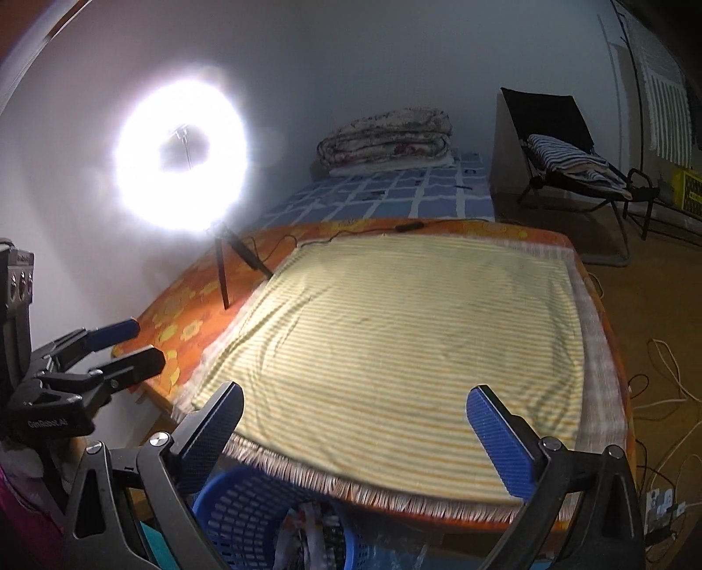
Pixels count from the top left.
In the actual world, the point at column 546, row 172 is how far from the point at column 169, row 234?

It's about 146.1 cm.

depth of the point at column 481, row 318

About 36.6 cm from the camera.

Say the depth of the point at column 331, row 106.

Close to 152.2 cm.

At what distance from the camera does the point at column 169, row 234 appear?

That's 78.6 cm.

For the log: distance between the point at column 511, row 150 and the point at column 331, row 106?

127.6 cm

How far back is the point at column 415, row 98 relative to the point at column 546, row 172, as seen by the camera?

About 57.5 cm.

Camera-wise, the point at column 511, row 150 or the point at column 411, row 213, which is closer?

The point at column 411, row 213 is closer to the camera.

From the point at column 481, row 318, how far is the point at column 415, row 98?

That's roughly 170.5 cm.

